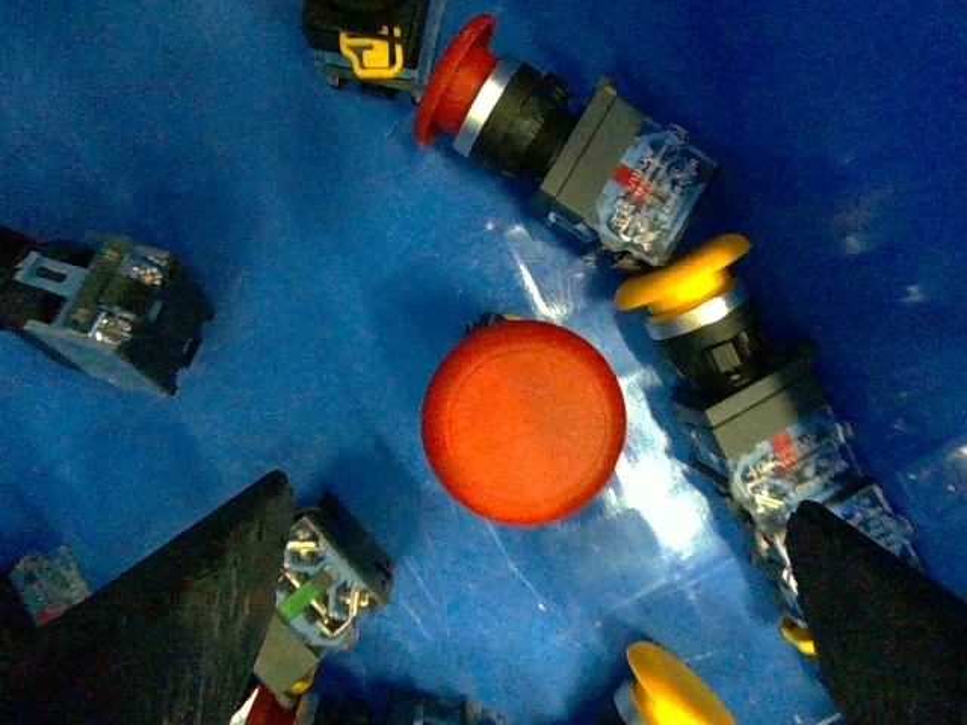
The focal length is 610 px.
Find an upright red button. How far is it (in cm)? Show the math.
Position in the image: (523, 419)
Edges: (451, 350), (596, 494)
Size in the image = sqrt((596 - 451)^2 + (494 - 350)^2) = 204 px
Actual size: about 3.7 cm
Distance = focal length * actual size / size in the image = 610 * 3.7 / 204 = 11.1 cm
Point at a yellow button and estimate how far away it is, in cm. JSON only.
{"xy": [689, 284], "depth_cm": 14.7}
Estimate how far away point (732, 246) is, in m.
0.146
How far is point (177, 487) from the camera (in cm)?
17.6
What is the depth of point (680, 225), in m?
0.151
